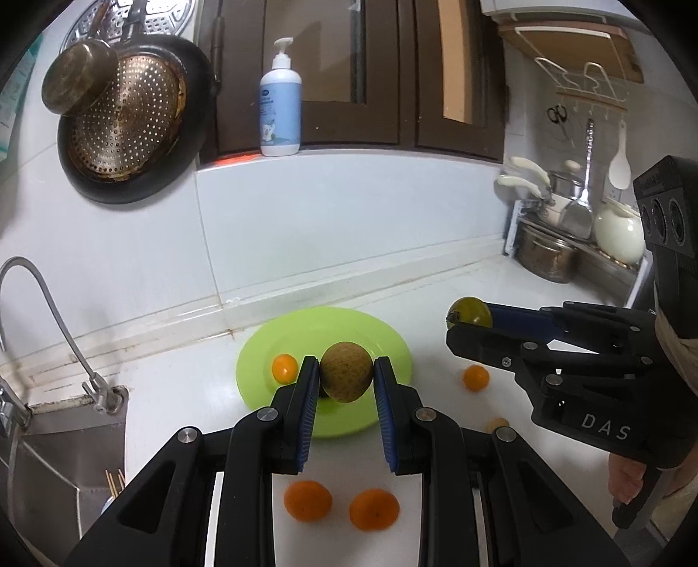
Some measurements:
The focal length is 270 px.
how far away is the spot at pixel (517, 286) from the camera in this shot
0.518 meters
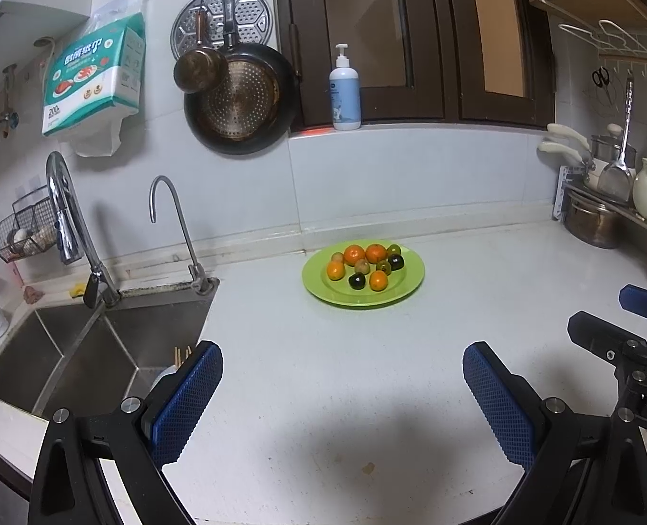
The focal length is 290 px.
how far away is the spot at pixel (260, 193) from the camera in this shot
0.590 meters
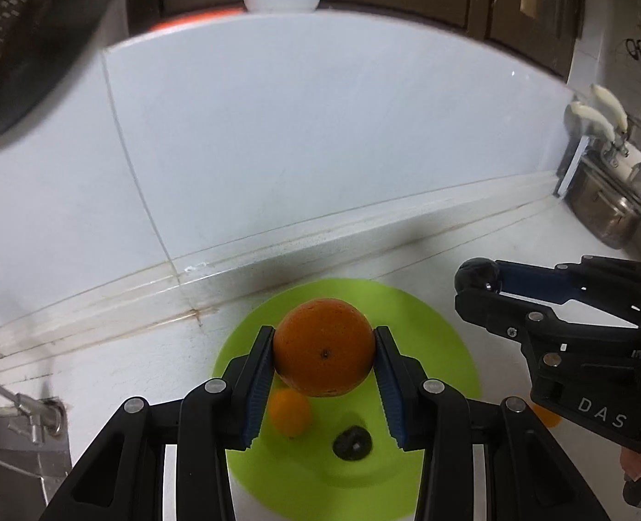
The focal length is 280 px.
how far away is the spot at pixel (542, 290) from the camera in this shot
0.117 meters
